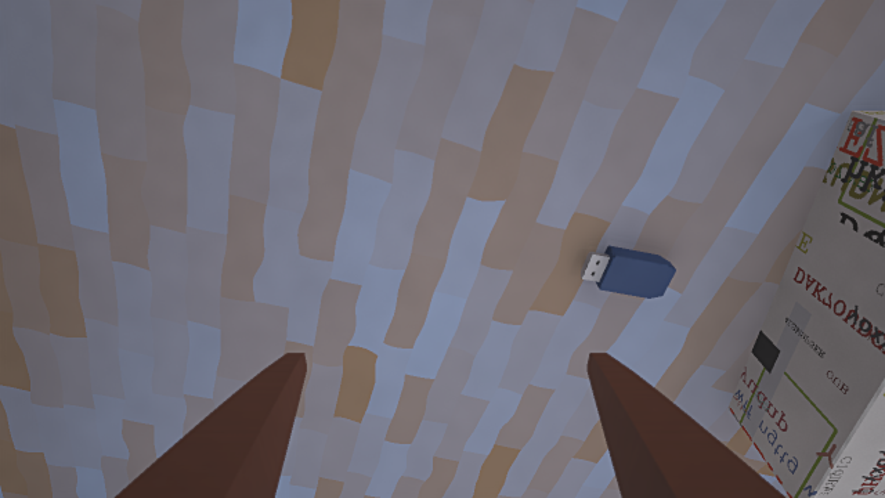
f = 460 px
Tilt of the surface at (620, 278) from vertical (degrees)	90 degrees
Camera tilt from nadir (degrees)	29 degrees
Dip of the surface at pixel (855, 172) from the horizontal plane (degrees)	90 degrees
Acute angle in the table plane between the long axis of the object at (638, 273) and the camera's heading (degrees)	79 degrees
